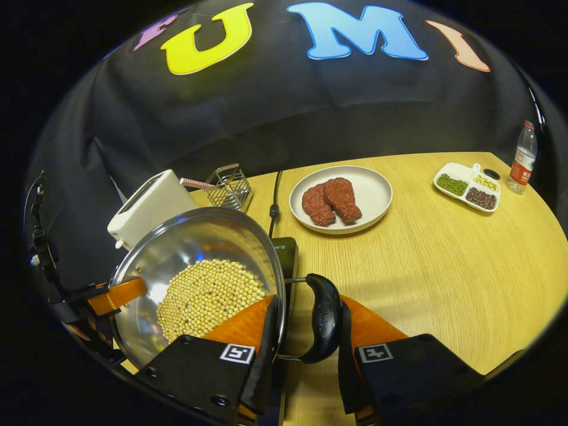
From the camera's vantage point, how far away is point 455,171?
1.022ft

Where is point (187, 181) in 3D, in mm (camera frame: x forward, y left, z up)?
(355, 200, 73)

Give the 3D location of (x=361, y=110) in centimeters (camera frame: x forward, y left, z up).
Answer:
(42.0, -20.3, 32.3)

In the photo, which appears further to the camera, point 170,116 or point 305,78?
point 170,116

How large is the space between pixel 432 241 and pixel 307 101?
0.48 metres

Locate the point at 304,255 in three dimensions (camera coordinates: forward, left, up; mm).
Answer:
(309, -33, -81)

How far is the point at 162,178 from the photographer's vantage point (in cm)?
37.2

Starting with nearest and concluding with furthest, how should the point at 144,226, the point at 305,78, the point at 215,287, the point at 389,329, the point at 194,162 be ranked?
the point at 389,329, the point at 215,287, the point at 144,226, the point at 305,78, the point at 194,162

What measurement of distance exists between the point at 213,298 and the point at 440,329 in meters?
0.28

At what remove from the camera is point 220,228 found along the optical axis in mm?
216

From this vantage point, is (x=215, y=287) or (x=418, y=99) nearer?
(x=215, y=287)

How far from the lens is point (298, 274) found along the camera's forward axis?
283 millimetres

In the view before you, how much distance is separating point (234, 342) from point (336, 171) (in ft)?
1.42

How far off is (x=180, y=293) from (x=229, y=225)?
0.13m

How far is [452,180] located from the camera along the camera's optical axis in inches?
11.75

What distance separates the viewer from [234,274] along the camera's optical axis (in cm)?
20.6

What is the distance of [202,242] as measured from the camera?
23.5 centimetres

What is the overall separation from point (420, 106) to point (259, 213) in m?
0.56

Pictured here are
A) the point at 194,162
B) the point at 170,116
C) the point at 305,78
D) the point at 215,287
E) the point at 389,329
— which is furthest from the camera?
the point at 194,162

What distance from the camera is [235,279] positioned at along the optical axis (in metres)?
0.20

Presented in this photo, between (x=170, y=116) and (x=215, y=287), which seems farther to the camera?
(x=170, y=116)

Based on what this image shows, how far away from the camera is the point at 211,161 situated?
0.61m

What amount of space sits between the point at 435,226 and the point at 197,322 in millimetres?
387
